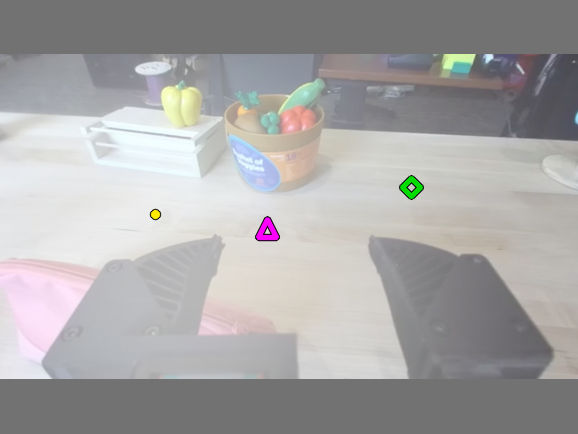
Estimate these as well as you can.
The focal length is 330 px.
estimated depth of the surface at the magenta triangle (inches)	17
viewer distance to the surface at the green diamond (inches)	19
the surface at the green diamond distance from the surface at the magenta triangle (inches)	9
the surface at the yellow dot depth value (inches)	17
